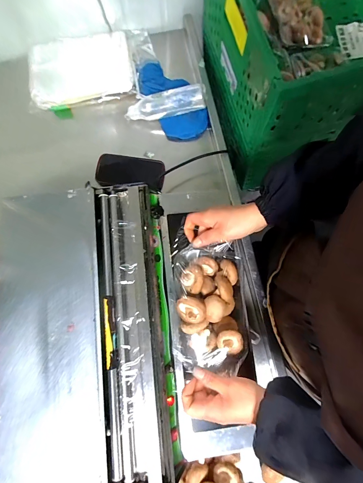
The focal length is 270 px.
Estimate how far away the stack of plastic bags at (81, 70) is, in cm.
70.8
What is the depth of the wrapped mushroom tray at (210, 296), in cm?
44.8
